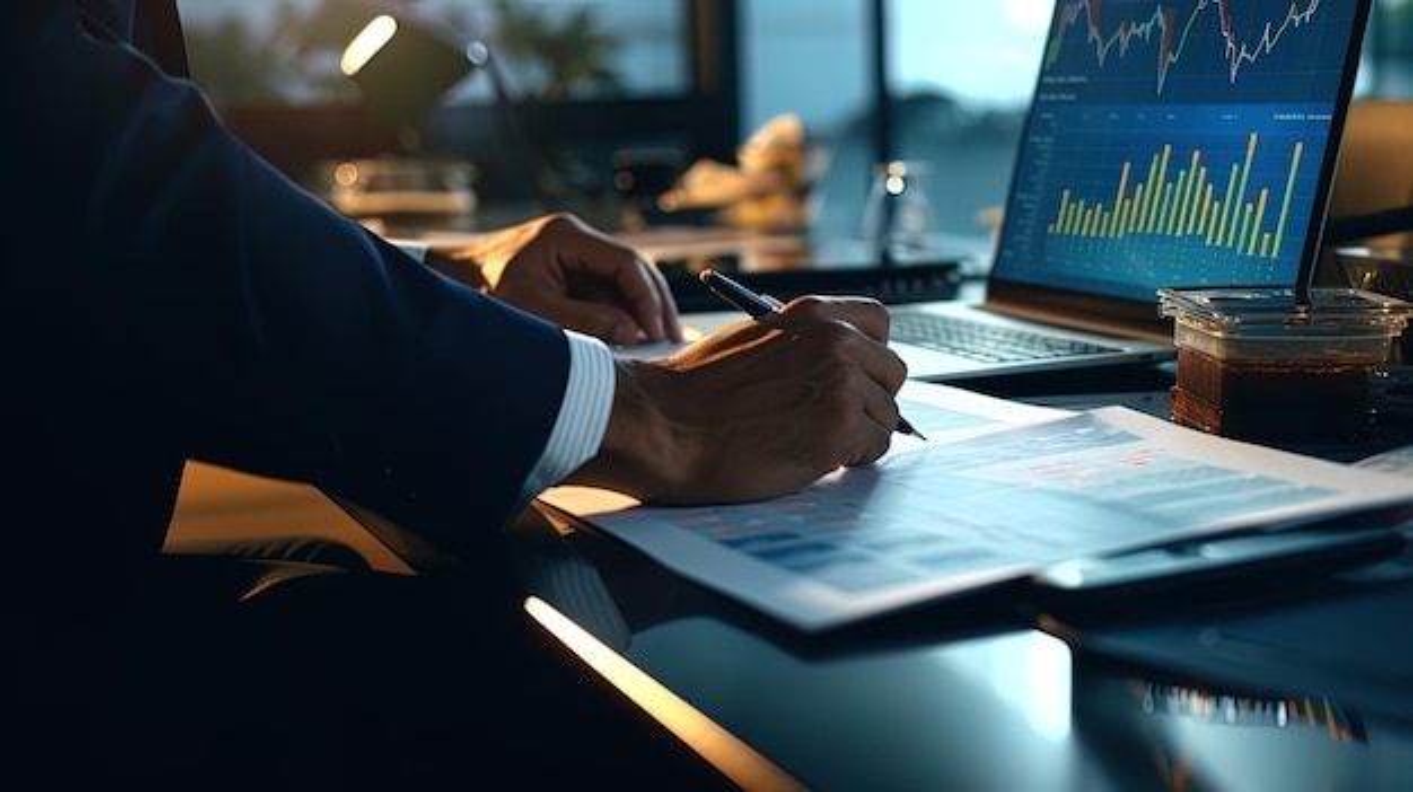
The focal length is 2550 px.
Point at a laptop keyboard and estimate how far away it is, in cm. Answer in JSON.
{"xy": [983, 339], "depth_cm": 143.0}
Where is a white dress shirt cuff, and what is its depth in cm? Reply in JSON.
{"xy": [578, 414], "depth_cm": 105.2}
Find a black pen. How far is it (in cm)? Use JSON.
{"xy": [764, 310], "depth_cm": 122.6}
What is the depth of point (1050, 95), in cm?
151.9
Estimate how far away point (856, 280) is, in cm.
172.4
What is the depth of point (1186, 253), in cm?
137.6
